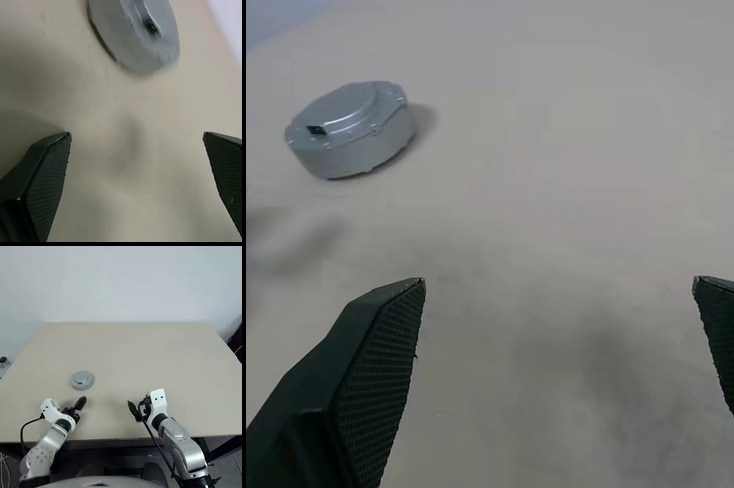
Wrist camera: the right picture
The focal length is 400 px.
**Planning a pinch grasp: is the lid at (351,127) narrower than the 4 centimetres finger gap?**
no

**In this picture, how far from the camera is the lid at (351,127)? Report lengths in cm.**
28.5 centimetres

